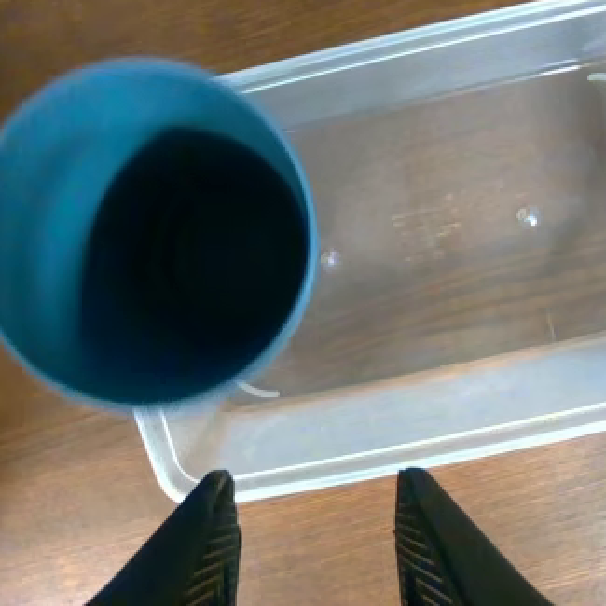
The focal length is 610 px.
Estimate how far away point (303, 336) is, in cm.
36.8
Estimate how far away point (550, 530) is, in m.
0.376
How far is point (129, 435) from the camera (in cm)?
37.7
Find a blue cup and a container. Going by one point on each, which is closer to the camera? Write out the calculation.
Blue cup: pixel (144, 219), depth ≈ 27.3 cm
Container: pixel (584, 269), depth ≈ 35.9 cm
Compare the depths: 27.3 < 35.9
Answer: blue cup
